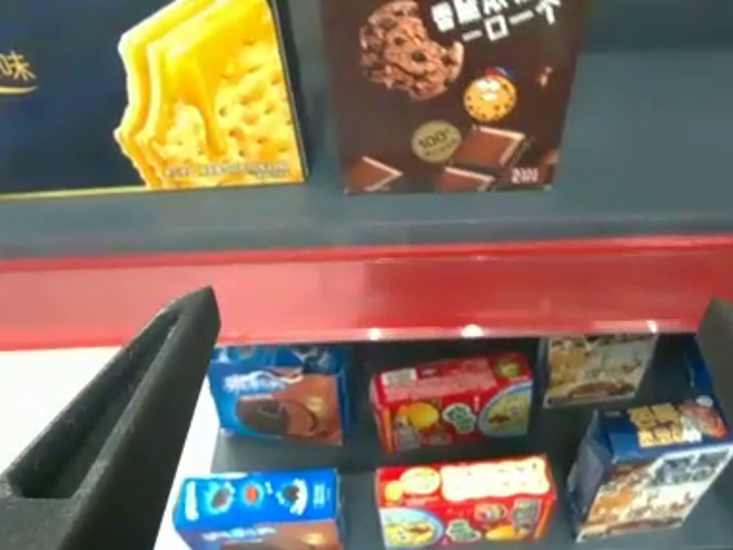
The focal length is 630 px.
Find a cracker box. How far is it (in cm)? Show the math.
Location: (449, 503)
Edges: (381, 510), (554, 495)
Size in pixels = sqrt((554 - 381)^2 + (510 - 495)^2) = 174 px
Actual size ≈ 14.6 cm
Depth = focal length * actual size / size in pixels = 630 * 14.6 / 174 = 52.9 cm
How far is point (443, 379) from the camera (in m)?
0.60
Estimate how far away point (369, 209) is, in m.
0.26
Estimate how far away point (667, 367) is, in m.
0.69
